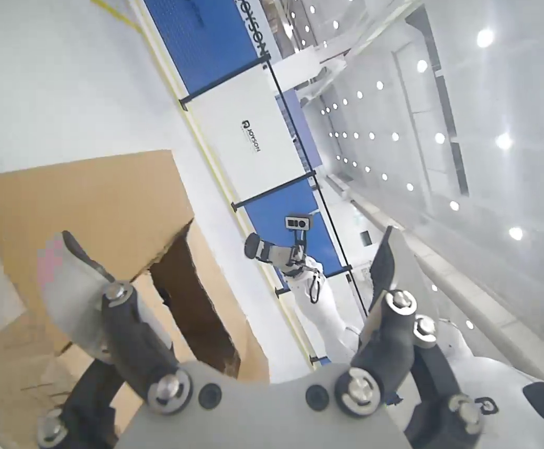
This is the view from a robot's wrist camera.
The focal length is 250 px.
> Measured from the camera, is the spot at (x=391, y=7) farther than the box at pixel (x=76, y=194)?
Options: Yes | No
Yes
